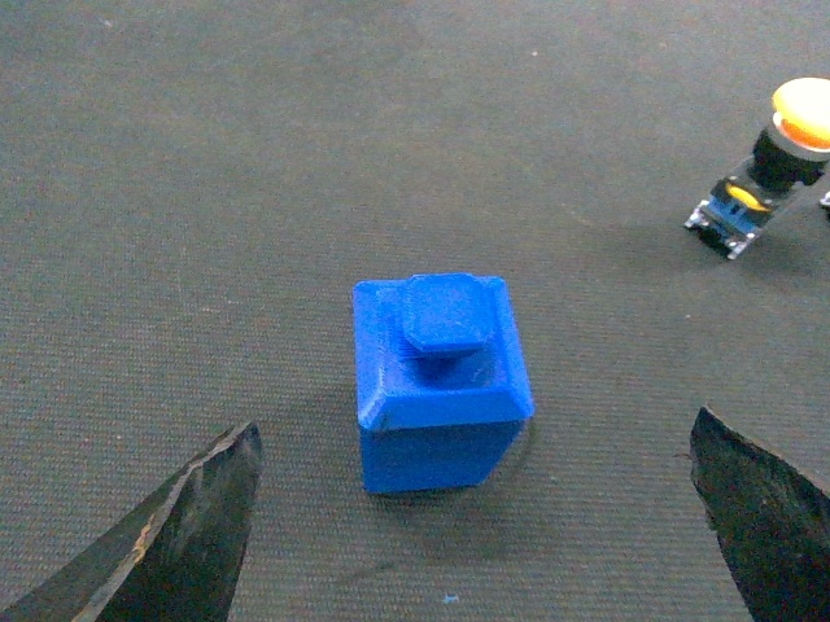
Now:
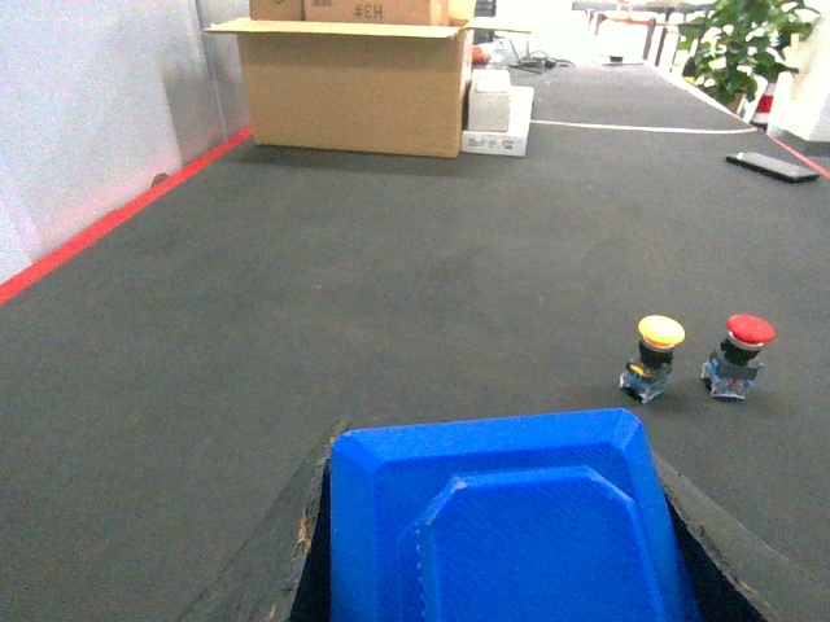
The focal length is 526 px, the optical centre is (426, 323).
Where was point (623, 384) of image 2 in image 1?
[694, 221]
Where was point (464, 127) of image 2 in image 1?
out of view
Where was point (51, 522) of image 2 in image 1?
out of view
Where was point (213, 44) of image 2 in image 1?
out of view
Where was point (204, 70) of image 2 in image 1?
out of view
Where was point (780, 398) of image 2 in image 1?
out of view
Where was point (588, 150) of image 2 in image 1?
out of view
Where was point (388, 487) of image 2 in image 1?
moved
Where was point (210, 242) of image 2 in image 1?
out of view
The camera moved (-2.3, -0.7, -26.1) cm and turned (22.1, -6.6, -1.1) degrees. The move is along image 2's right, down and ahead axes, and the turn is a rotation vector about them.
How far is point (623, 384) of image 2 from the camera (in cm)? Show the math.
Same point in image 1: (694, 221)
Lens distortion: small
With the camera's turn undone = (694, 221) rotated by (-22.1, 6.6, 1.1) degrees = (777, 433)
Parallax in x = 777 - 623 = 154 px
Pixels from centre = 777 - 426 = 351 px
Depth = (focal length * move right - pixels from centre * move ahead) / parallax = (526 * (-2.3) - 351 * (-26.1)) / 154 = (-1209.8 - (-9161.1)) / 154 = 7951.3 / 154 = 51.6 cm
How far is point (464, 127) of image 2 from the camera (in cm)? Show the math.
Same point in image 1: out of view, so can't triangulate
Estimated depth ≈ 114.9 cm
